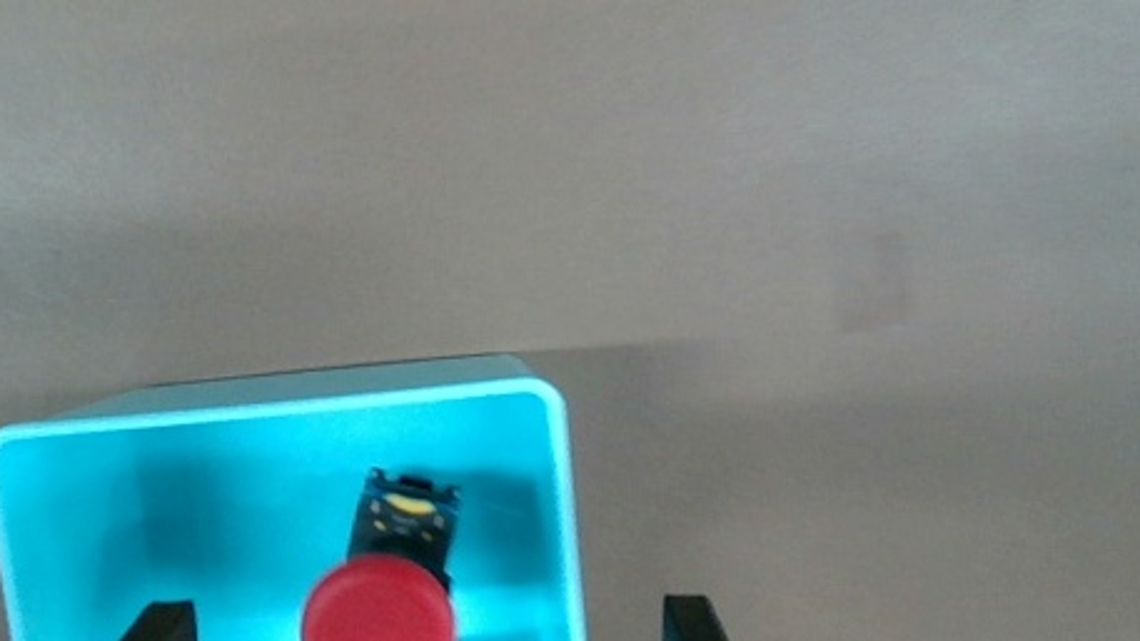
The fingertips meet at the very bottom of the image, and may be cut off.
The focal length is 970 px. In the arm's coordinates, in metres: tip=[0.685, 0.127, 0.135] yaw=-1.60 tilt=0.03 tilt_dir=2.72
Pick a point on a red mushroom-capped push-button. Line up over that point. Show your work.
Red mushroom-capped push-button: at (375, 632)
Spot straight below the gripper: (467, 414)
Gap right in the picture ≈ -0.020 m
Gap up in the picture ≈ -0.033 m
Picture right, in the arm's axes = (cos(yaw), sin(yaw)) = (cos(-1.60), sin(-1.60)) = (-0.029, -1.000)
Picture up, in the arm's axes = (-sin(yaw), cos(yaw)) = (1.000, -0.029)
Move = gap right × picture right + gap up × picture up = -0.020 × (-0.029, -1.000) + (-0.033) × (1.000, -0.029) = (-0.032, 0.021) m
Goal = tip + move = (0.685, 0.127) + (-0.032, 0.021) = (0.653, 0.148) m
Distance to move = √((-0.032)² + 0.021²) = 0.038 m
Already lined up (within 0.02 m)? 0.038 ≥ 0.02, so no
